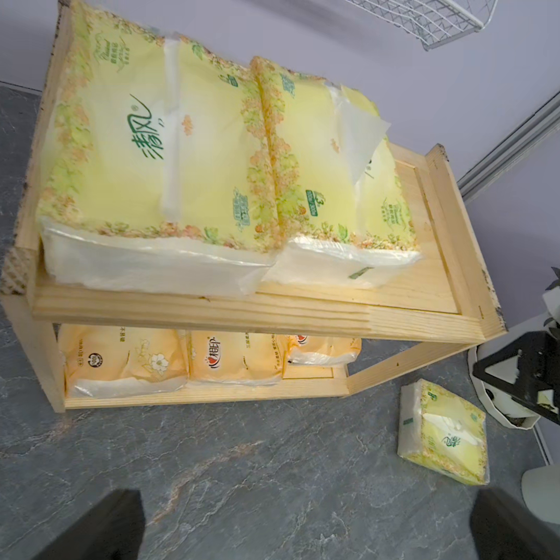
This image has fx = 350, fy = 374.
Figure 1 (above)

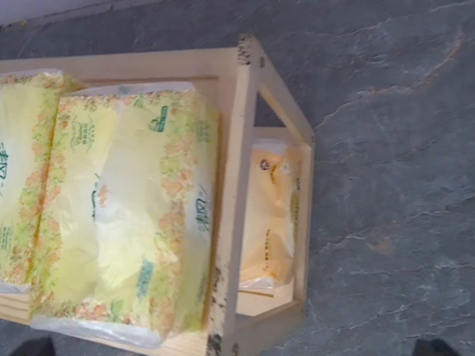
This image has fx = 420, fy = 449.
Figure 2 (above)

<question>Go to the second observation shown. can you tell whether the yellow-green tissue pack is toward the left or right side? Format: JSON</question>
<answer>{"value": "left"}</answer>
